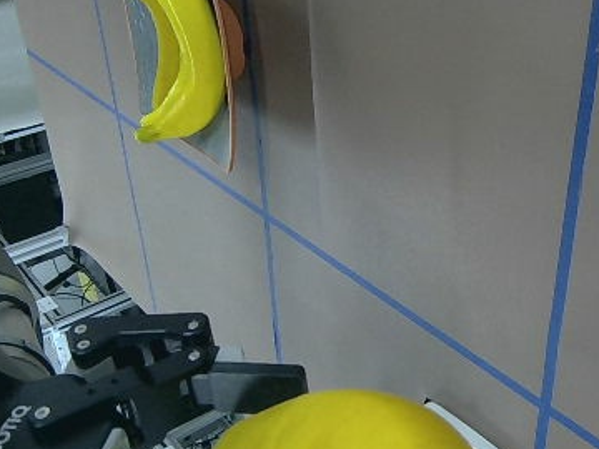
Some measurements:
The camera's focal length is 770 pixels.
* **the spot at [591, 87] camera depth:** 17.9 inches
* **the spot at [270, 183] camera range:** 33.4 inches
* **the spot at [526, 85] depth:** 19.6 inches
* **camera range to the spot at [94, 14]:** 43.8 inches
